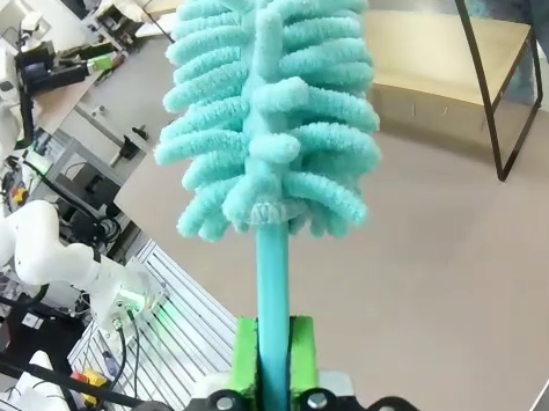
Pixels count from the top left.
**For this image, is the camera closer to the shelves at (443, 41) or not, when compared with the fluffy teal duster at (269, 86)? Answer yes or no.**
No.

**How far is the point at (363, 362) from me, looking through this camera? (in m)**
Approx. 0.574 m.

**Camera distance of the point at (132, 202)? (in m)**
Approx. 1.162 m.

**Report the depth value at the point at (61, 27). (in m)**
Approx. 5.685 m.

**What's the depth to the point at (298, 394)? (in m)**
Approx. 0.103 m.

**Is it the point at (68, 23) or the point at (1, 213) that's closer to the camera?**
The point at (1, 213).

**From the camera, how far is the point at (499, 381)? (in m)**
Approx. 0.454 m.

